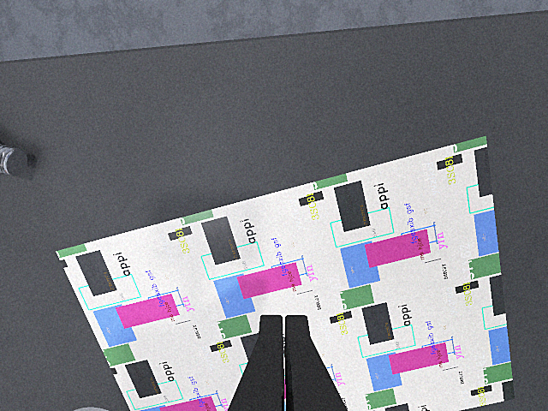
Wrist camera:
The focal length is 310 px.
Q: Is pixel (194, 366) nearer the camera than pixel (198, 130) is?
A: No.
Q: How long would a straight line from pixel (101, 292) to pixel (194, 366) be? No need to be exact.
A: 9 cm.
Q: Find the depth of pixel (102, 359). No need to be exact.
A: 23 cm.
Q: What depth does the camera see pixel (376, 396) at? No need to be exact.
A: 24 cm.
